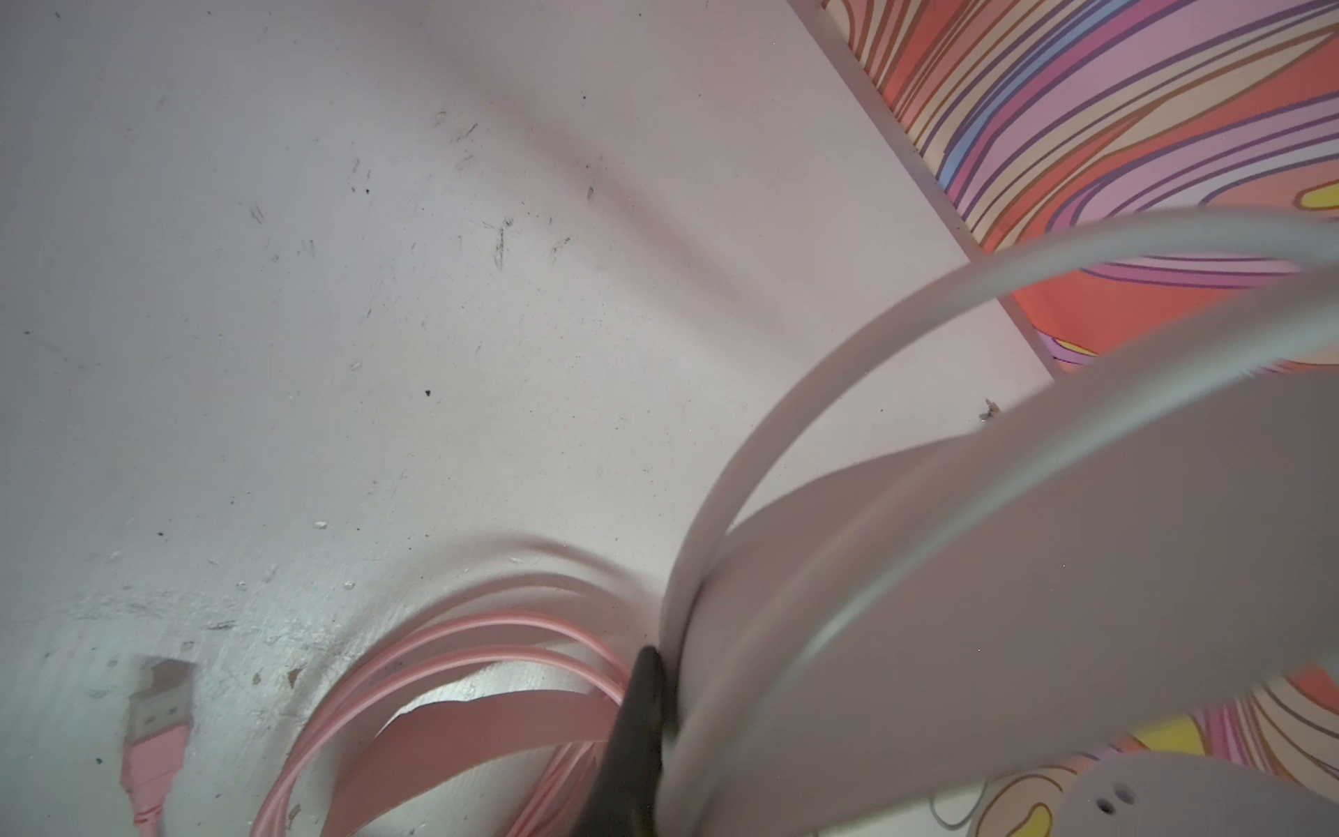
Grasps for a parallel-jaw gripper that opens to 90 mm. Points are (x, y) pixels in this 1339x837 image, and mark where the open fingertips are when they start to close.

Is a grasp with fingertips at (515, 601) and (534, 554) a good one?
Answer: No

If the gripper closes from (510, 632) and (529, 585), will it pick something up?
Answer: Yes

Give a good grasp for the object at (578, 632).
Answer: [[547, 580], [593, 709]]

